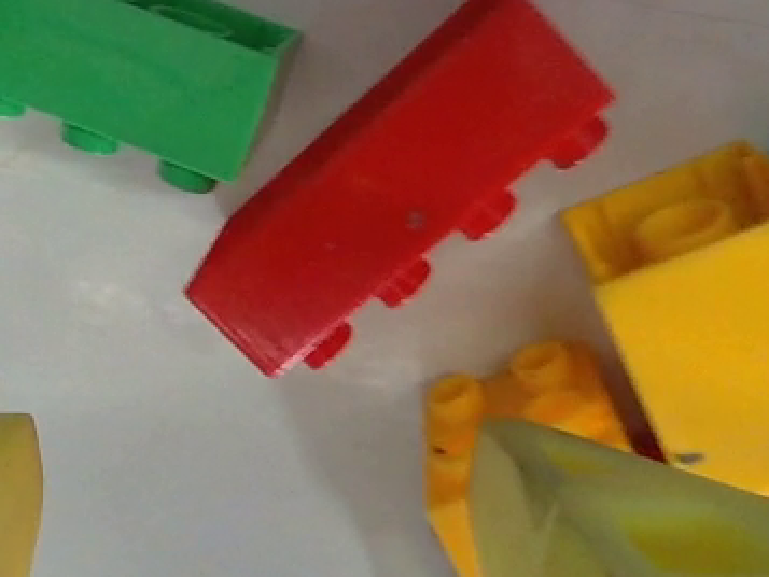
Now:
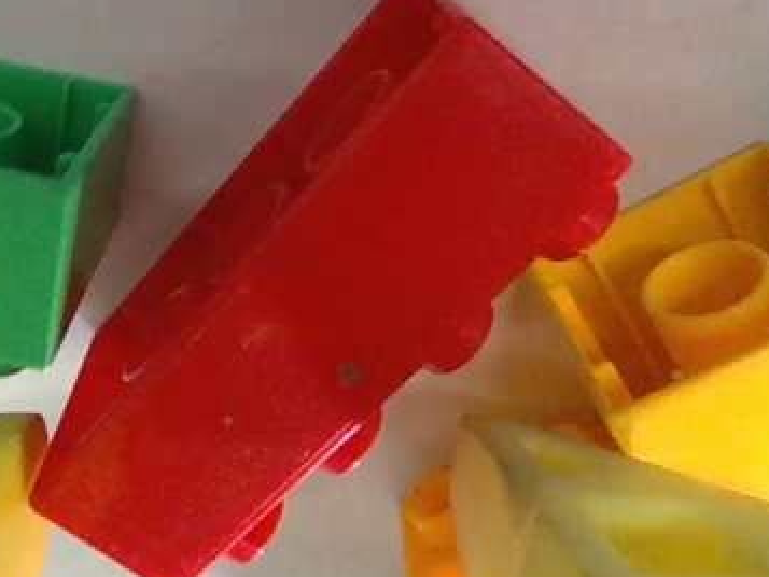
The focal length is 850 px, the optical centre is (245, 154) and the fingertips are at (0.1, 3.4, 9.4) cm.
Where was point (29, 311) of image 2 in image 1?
[229, 138]
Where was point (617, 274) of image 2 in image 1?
[621, 219]
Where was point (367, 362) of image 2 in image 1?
[425, 214]
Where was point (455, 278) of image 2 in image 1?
[490, 162]
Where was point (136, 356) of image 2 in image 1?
[278, 191]
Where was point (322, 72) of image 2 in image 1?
[427, 38]
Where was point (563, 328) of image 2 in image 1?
[575, 247]
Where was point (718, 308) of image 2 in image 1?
[684, 234]
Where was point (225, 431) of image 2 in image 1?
[326, 251]
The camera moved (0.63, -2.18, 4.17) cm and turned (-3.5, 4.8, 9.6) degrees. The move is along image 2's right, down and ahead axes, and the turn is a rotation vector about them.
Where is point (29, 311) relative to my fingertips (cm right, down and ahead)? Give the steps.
Match in image 1: (229, 138)
Lens distortion: small
Corrected for the turn = (229, 138) rotated by (3.5, -4.8, -9.6) degrees = (151, 95)
Parallax in y = 95 - 311 = -216 px
Pixels from centre = 95 - 154 = -59 px
Depth = (focal length * move down - pixels from centre * move ahead) / parallax = (850 * (-2.18) - (-59) * 4.17) / (-216) = (-1853 - (-246.03)) / (-216) = -1606.97 / (-216) = 7.4 cm
Right of the camera = (x - centre x) * depth / focal length = (29 - 245) * 7.4 / 850 = -1.9 cm
Down from the camera = (y - centre y) * depth / focal length = (311 - 154) * 7.4 / 850 = 1.4 cm
From the fingertips = (right, down, depth) - fingertips = (-1.9, 1.4, 7.4) - (0.1, 3.4, 9.4) = (-2.0, -2.0, -2.0) cm
Would the fingertips close on that exact spot? no
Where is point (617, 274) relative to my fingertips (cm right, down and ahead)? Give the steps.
Match in image 1: (621, 219)
Lens distortion: small
Corrected for the turn = (621, 219) rotated by (3.5, -4.8, -9.6) degrees = (540, 110)
Parallax in y = 110 - 274 = -164 px
Pixels from centre = 110 - 154 = -44 px
Depth = (focal length * move down - pixels from centre * move ahead) / parallax = (850 * (-2.18) - (-44) * 4.17) / (-164) = (-1853 - (-183.48)) / (-164) = -1669.52 / (-164) = 10.2 cm
Right of the camera = (x - centre x) * depth / focal length = (617 - 245) * 10.2 / 850 = 4.5 cm
Down from the camera = (y - centre y) * depth / focal length = (274 - 154) * 10.2 / 850 = 1.4 cm
From the fingertips = (right, down, depth) - fingertips = (4.5, 1.4, 10.2) - (0.1, 3.4, 9.4) = (4.4, -2.0, 0.8) cm
Would the fingertips close on that exact spot? no
